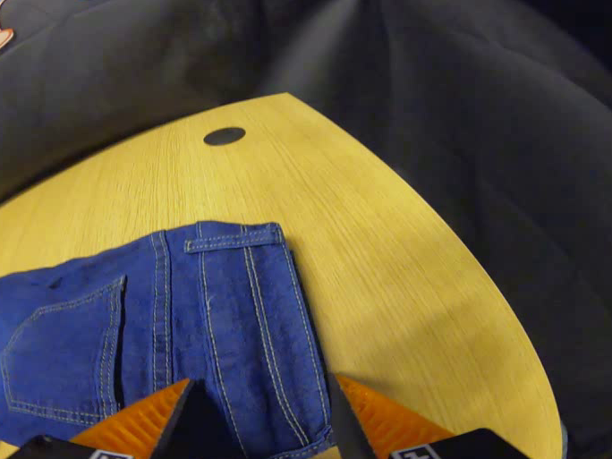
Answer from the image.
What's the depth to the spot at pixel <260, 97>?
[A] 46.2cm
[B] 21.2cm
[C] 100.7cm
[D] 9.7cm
[A]

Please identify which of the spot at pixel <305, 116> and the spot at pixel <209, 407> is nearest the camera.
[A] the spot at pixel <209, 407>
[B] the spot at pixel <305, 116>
[A]

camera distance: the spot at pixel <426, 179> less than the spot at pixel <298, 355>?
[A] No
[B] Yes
[A]

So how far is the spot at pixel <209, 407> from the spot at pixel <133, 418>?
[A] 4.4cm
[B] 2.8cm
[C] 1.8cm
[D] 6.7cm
[A]

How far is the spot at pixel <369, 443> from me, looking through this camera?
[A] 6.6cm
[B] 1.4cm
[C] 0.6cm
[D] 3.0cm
[A]

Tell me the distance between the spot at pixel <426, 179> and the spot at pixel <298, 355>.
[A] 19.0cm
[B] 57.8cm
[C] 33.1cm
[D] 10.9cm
[B]

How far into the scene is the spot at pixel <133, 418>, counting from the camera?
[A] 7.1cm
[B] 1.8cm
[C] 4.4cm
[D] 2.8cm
[A]

